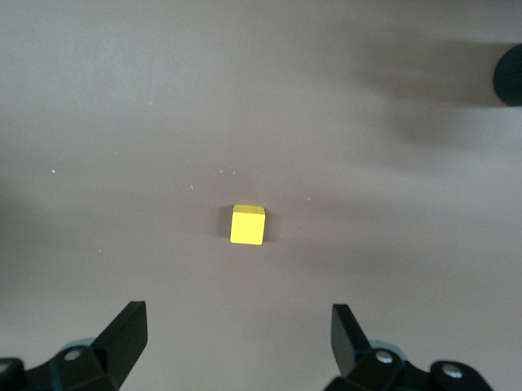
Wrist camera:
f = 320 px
Approach-axis distance from fingertips to the block located at (246,224), please. roughly 31.9 cm
So if I just push forward from here, do I pass within 5.1 cm of the block located at (246,224)? Answer yes or no. yes
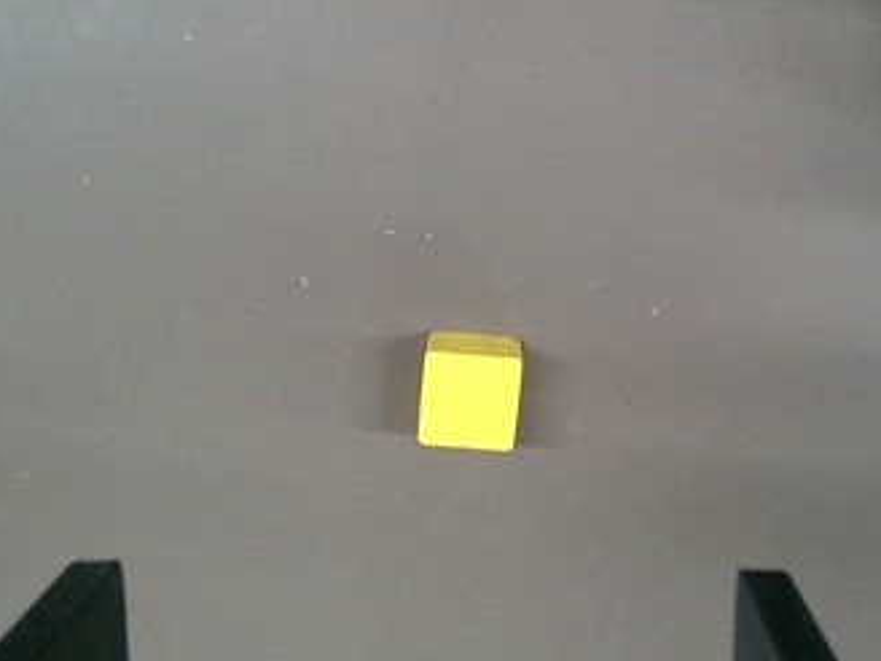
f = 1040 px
Approach-axis distance from fingertips to the yellow block located at (471,390), please. roughly 35.8 cm
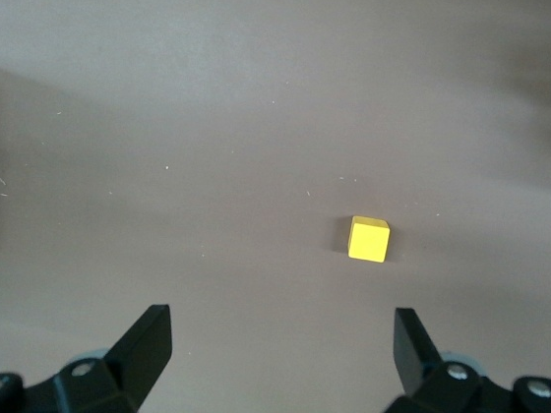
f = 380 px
Approach-axis distance from fingertips to the yellow block located at (369,239), please. roughly 35.1 cm
